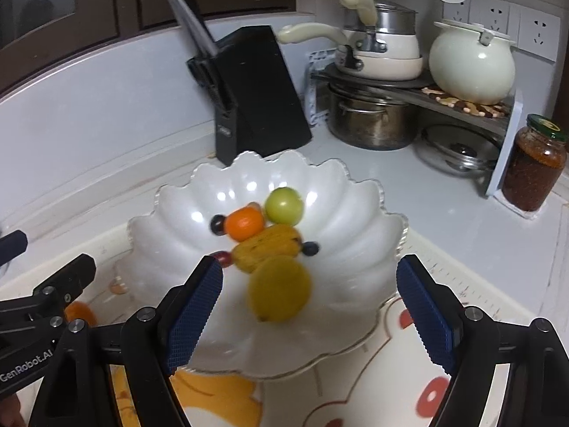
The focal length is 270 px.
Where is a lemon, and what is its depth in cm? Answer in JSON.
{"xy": [279, 288], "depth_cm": 20.8}
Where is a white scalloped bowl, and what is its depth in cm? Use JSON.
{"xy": [360, 238], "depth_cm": 29.2}
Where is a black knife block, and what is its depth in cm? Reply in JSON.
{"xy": [260, 115], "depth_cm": 41.5}
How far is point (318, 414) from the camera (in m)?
0.161
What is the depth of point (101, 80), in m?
0.311
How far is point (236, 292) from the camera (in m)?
0.254
